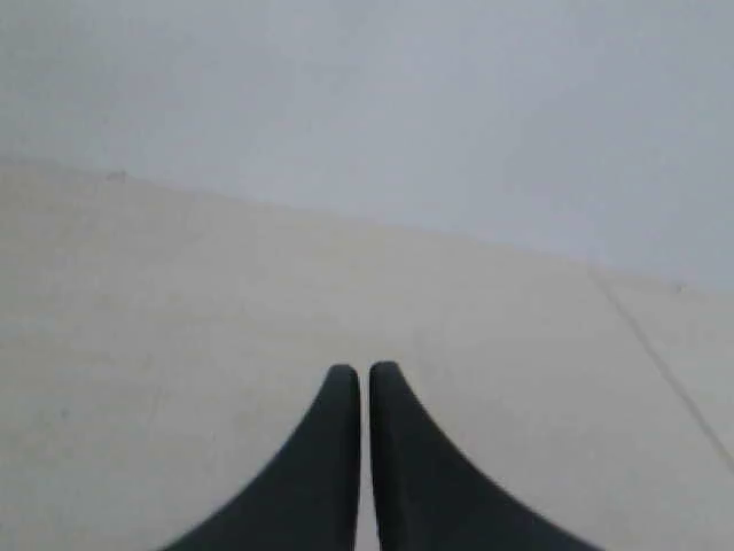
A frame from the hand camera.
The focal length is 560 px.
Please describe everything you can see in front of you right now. I see a wide, pale beige surface with nothing obvious resting on it, and a plain grey-blue area beyond its far edge. A thin darker line runs diagonally across the surface on the right. My two dark gripper fingers reach in from the bottom of the view, close together.
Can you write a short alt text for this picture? Two dark gripper fingers point over a bare, pale beige surface with a grey-blue background behind it.
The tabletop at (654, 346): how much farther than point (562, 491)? About 21.2 centimetres.
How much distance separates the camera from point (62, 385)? About 38.3 centimetres.
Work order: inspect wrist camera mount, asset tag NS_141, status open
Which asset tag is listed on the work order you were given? The asset tag on the work order is NS_141.
